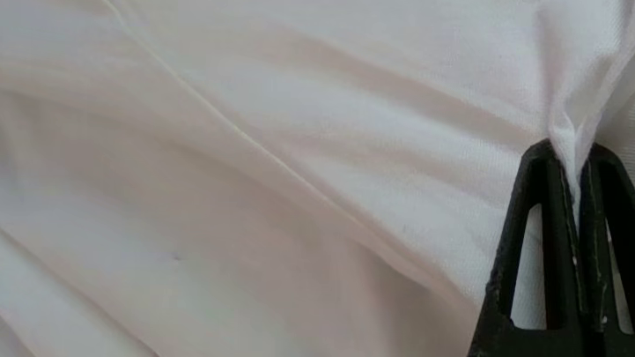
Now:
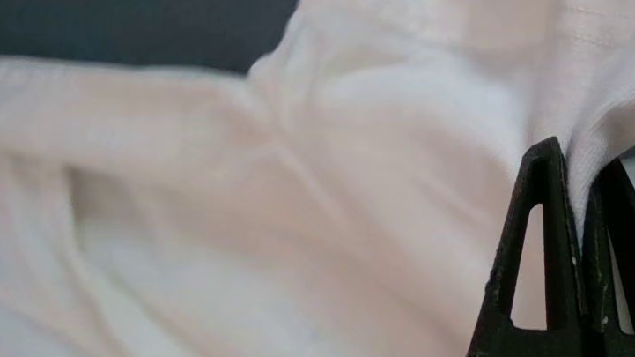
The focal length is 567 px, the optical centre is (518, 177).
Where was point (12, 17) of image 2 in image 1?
out of view
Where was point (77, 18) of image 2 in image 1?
out of view
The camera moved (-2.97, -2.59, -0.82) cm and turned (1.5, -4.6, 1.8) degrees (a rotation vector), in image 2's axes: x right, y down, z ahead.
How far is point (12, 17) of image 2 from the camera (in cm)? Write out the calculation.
Same point in image 1: out of view, so can't triangulate
Estimated depth ≈ 35.6 cm
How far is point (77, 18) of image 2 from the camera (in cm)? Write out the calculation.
Same point in image 1: out of view, so can't triangulate
Estimated depth ≈ 32.2 cm
